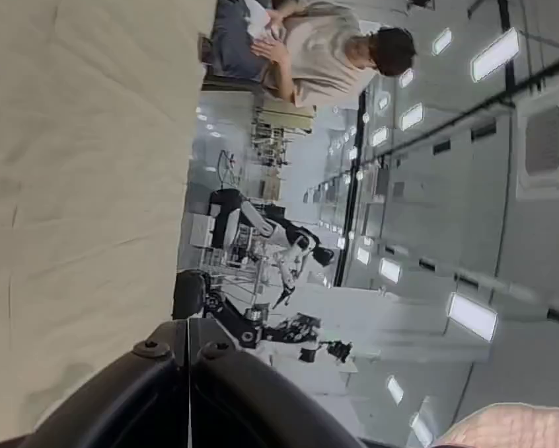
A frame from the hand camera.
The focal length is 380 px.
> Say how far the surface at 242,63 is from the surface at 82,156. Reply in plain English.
Approximately 109.3 centimetres.
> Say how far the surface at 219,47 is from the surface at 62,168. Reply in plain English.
Approximately 103.5 centimetres.
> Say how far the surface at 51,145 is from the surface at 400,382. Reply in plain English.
Approximately 765.1 centimetres.
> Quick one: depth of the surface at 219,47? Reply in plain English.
124.8 centimetres.
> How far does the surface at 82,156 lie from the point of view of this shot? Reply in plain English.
43.2 centimetres, roughly.
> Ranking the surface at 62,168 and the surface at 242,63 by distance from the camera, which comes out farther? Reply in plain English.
The surface at 242,63, I'd say.
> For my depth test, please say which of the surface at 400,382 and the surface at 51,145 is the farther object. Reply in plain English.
I think the surface at 400,382.
